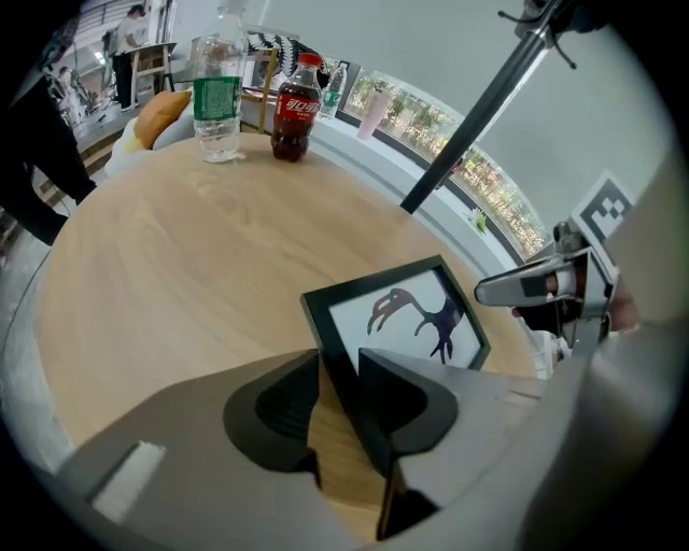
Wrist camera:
At what distance from the camera does the surface at 337,253 appear in millimeters?
168 mm
At what distance from the camera does the surface at 261,281 appear in millimeters?
126 mm
At what distance from the camera does the surface at 488,291 appear in millimeters?
137 mm
